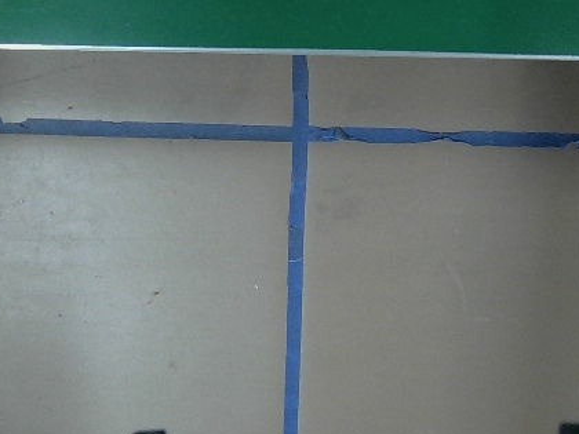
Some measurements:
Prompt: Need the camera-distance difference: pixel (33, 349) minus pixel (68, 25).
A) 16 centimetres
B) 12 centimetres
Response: B

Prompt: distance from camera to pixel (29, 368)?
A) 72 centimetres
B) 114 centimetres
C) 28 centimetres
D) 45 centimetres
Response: D

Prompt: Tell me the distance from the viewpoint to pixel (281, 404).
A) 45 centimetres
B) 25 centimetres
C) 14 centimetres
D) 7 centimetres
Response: A

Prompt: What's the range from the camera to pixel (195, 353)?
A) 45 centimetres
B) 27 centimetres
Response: A

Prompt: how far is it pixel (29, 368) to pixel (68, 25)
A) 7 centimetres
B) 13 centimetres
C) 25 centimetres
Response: C

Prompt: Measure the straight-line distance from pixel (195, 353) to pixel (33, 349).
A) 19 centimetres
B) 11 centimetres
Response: B

